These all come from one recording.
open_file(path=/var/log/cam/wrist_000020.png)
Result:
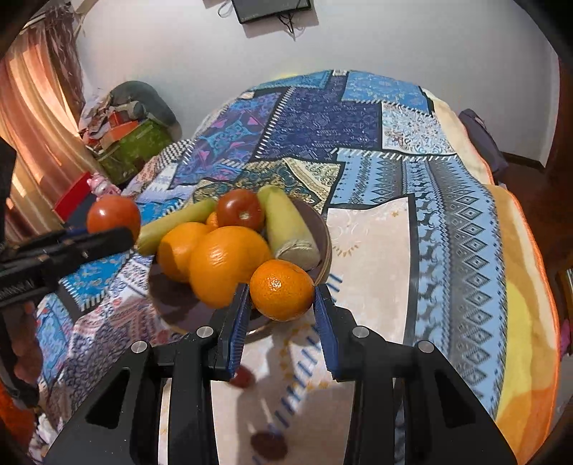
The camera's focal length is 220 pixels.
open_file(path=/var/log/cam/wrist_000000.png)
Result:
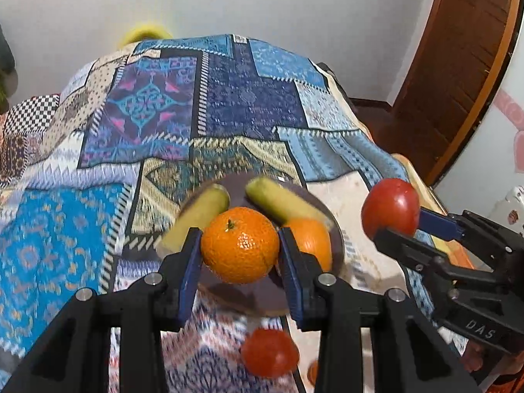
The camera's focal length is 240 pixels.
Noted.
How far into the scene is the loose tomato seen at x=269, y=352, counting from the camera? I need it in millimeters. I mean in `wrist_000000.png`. 144 mm
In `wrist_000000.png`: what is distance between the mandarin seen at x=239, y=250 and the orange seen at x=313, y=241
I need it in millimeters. 127 mm
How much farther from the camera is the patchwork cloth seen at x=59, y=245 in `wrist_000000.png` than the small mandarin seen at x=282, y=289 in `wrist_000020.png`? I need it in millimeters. 108 mm
